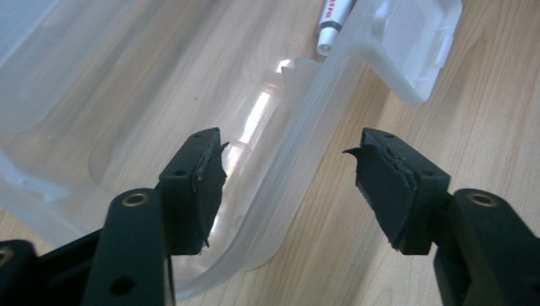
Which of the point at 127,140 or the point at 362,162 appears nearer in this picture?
the point at 362,162

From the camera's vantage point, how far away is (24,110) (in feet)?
0.852

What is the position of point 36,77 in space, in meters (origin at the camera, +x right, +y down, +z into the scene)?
(-0.231, -0.075, 0.272)

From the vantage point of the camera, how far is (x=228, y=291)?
17.3 cm

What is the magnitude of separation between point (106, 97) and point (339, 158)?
0.688ft

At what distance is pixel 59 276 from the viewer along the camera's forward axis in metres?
0.064

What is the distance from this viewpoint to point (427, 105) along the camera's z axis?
192 millimetres

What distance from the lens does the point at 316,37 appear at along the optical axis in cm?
23.0

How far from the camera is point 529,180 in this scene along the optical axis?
0.539 feet

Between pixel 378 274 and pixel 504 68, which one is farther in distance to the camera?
pixel 504 68

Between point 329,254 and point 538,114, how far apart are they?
0.532 ft

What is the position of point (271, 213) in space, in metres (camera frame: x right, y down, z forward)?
(0.002, 0.041, 0.184)

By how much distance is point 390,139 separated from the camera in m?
0.097

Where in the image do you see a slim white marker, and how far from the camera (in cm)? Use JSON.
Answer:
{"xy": [331, 23], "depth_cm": 20.5}

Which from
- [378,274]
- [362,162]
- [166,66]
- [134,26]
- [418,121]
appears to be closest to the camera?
[362,162]

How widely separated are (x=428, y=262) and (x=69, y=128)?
29.4 cm

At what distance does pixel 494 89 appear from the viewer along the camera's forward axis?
0.614ft
